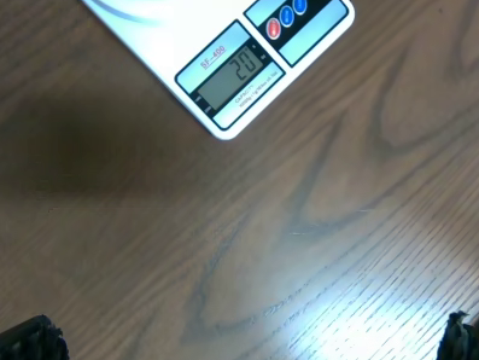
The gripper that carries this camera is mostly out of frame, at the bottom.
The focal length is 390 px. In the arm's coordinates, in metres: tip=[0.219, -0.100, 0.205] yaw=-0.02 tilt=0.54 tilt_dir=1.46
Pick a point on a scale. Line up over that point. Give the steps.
Scale: at (228, 42)
Where the gripper would land: (236, 271)
Error right in the picture ≈ -0.009 m
Error up in the picture ≈ 0.173 m
Picture right, in the arm's axes = (cos(yaw), sin(yaw)) = (cos(-0.02), sin(-0.02)) = (1.000, -0.020)
Picture up, in the arm's axes = (-sin(yaw), cos(yaw)) = (0.020, 1.000)
Move = error right × picture right + error up × picture up = -0.009 × (1.000, -0.020) + 0.173 × (0.020, 1.000) = (-0.006, 0.173) m
New position = tip + move = (0.219, -0.100) + (-0.006, 0.173) = (0.213, 0.073) m
Length of the move = √((-0.006)² + 0.173²) = 0.173 m
Lined up to begin with (within 0.02 m)? 0.173 ≥ 0.02, so no
